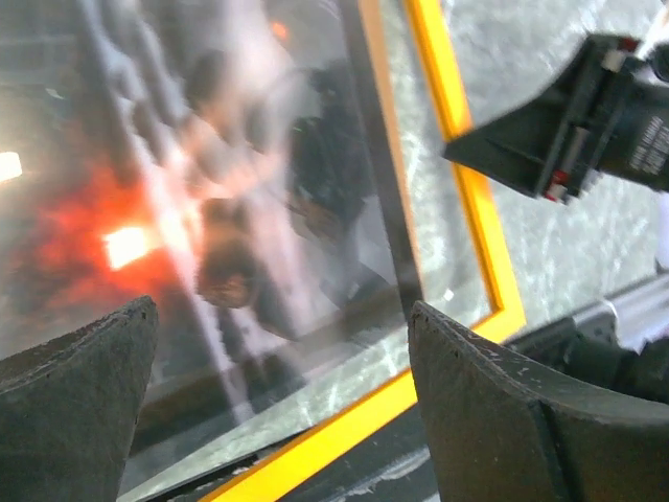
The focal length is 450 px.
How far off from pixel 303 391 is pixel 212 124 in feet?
0.686

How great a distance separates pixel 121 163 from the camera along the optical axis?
25.8 cm

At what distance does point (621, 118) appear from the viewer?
27.5 cm

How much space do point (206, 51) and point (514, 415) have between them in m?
0.278

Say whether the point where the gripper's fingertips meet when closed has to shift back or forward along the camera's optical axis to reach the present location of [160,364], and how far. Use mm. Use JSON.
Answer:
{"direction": "forward", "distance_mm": 136}

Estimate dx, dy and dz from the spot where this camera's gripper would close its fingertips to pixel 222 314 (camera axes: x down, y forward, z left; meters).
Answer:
(0.025, 0.155, 0.060)

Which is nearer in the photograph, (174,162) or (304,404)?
(174,162)

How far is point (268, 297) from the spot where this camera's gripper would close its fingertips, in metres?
0.177

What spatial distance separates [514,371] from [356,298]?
0.280m

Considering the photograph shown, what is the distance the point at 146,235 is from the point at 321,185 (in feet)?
0.429

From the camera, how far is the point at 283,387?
341mm

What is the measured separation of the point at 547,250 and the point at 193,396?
410 millimetres

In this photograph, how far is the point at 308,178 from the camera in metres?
0.330

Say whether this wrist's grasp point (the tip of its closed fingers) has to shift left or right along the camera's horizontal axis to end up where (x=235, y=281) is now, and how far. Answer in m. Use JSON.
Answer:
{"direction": "left", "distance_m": 0.051}

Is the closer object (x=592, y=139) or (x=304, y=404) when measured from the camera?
(x=592, y=139)

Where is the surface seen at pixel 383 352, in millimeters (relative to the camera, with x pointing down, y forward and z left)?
(88, 395, -41)

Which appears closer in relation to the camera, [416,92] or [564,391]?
[564,391]

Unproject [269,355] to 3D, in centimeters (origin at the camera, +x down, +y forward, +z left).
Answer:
(7.6, 32.9, 4.8)

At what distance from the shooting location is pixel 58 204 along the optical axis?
0.791 ft

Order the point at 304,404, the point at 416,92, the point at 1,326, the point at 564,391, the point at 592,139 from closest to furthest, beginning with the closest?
the point at 564,391
the point at 1,326
the point at 592,139
the point at 304,404
the point at 416,92

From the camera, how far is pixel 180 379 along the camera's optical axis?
0.961 feet

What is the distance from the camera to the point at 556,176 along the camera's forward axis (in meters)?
0.300

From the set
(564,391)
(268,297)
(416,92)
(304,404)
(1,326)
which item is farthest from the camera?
(416,92)

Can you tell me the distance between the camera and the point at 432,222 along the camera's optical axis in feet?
1.354

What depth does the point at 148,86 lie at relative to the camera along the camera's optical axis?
263 mm

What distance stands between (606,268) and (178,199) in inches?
21.72

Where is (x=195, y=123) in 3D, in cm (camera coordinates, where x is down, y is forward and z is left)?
(-8.0, 28.0, 8.8)
